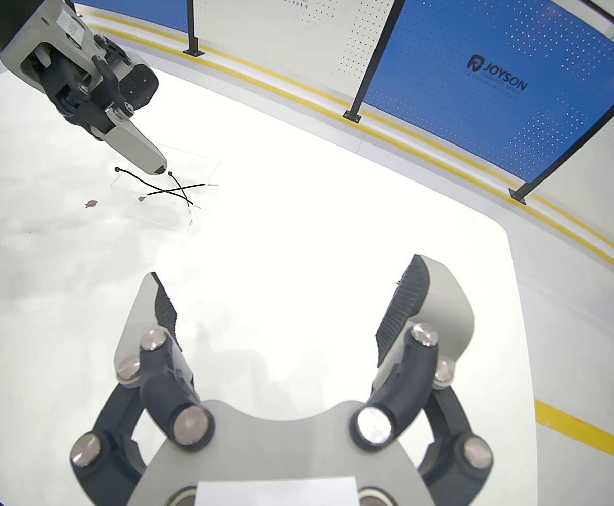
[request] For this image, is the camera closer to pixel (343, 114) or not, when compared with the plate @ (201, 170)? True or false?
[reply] False.
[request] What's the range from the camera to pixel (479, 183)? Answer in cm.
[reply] 180cm.
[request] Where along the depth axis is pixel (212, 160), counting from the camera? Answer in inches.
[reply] 14in.
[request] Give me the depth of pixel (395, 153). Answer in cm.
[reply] 175cm.
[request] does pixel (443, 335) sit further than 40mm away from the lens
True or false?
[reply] True.
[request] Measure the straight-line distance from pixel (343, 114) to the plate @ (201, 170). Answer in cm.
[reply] 164cm.
